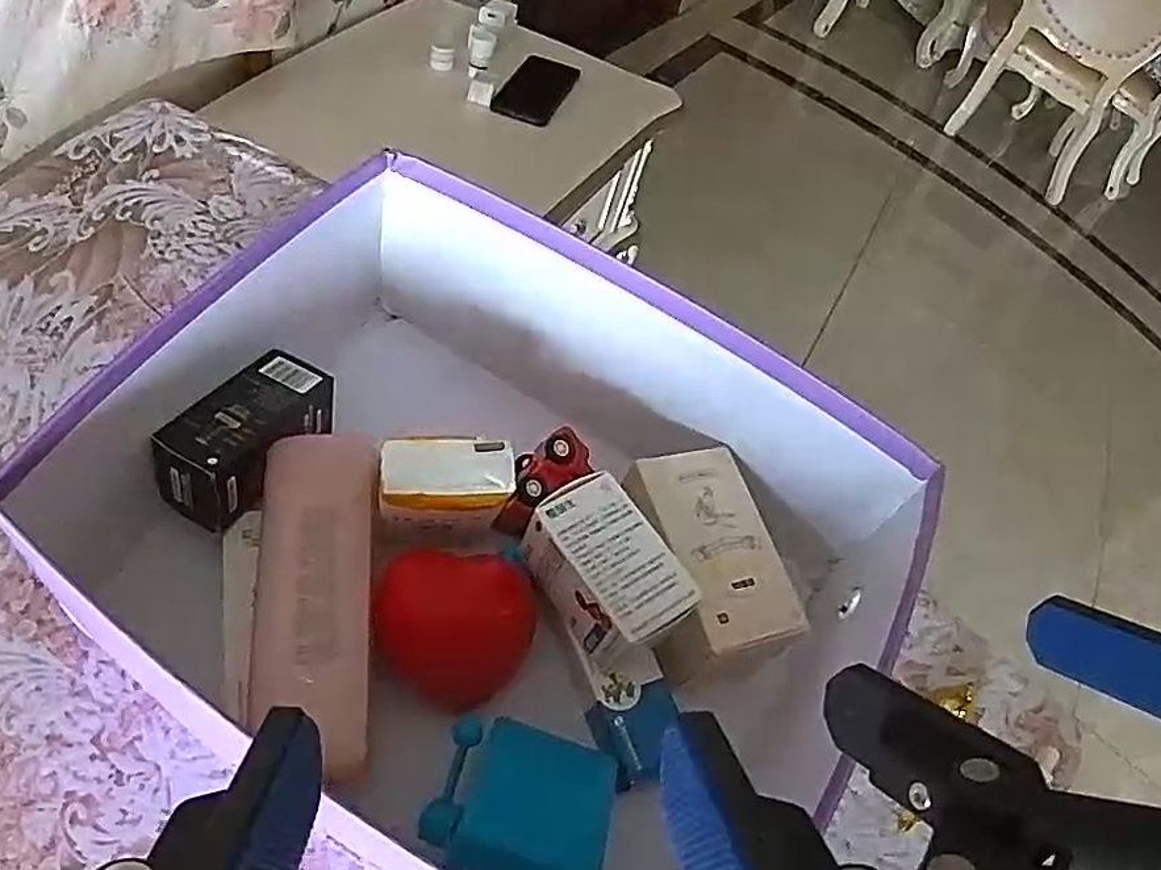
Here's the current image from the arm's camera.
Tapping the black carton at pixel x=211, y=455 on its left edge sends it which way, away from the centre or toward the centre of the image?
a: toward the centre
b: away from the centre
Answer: a
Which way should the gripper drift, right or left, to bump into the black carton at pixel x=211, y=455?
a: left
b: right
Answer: a
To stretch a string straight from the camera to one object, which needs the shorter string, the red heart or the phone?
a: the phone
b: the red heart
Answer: b
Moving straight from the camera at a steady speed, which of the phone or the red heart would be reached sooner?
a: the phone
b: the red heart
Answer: b
